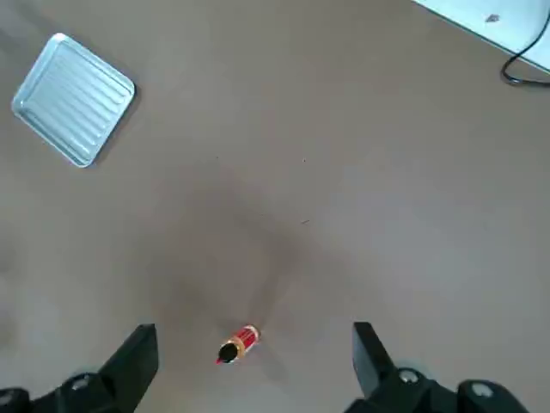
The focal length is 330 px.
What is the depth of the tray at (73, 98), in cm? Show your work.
Physical span ≈ 20.1 cm
Edges: (44, 139), (99, 58)
Span in pixels = √((99 − 44)² + (139 − 58)²) = 98 px
Depth = focal length × physical span / span in pixels = 330 × 20.1 / 98 = 67.7 cm
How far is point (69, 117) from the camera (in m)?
0.675
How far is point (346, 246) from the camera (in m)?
0.521
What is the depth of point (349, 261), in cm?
51.8
